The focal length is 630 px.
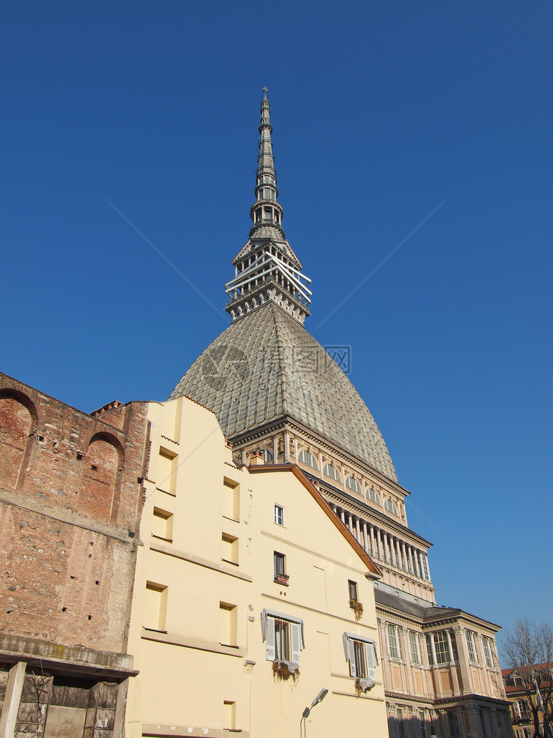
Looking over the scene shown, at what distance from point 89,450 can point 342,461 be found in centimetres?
5041

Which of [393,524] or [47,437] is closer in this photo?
[47,437]

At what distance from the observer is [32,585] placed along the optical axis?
1839 centimetres

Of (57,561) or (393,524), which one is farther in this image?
(393,524)

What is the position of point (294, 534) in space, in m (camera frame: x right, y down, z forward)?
(0.80, 7.46, 28.56)

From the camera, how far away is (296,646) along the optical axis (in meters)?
25.5

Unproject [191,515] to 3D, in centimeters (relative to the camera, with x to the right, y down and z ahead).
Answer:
(-322, 552, 2394)

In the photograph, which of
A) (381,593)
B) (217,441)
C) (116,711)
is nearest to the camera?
(116,711)

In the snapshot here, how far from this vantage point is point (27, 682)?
17109 mm

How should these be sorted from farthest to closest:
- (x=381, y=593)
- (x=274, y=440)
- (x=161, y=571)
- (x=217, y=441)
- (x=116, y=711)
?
(x=274, y=440), (x=381, y=593), (x=217, y=441), (x=161, y=571), (x=116, y=711)

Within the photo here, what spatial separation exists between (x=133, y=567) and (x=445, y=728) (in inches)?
1442

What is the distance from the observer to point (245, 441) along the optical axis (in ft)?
223

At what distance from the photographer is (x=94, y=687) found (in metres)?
18.5

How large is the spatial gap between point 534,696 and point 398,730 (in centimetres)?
3579

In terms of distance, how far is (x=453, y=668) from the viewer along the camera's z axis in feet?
159

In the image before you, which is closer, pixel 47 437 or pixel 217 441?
pixel 47 437

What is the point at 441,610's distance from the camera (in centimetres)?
5294

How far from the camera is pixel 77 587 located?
64.1ft

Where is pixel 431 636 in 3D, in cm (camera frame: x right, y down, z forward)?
(1242, 2140, 5059)

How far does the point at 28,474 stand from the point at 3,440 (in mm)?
1325

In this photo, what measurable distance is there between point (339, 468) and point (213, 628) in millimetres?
47087

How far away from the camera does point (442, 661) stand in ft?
162

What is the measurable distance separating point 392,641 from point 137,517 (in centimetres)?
3195
